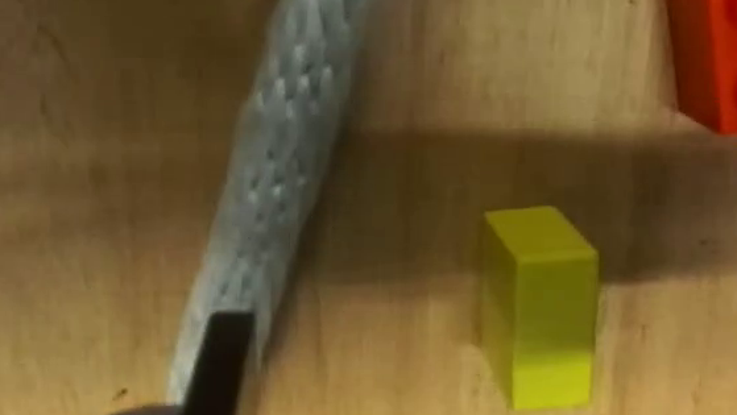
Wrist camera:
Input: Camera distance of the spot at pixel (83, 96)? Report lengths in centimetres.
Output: Its depth is about 18.6 cm.
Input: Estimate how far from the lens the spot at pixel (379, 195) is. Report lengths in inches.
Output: The depth is 7.8 in.
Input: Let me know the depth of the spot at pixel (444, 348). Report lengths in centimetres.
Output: Around 21.3 cm.
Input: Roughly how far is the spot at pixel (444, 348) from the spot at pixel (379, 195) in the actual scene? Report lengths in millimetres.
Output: Estimated: 39 mm.
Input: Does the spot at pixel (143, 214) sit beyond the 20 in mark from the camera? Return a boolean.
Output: False
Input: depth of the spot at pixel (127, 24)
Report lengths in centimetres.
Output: It's 18.2 cm away.
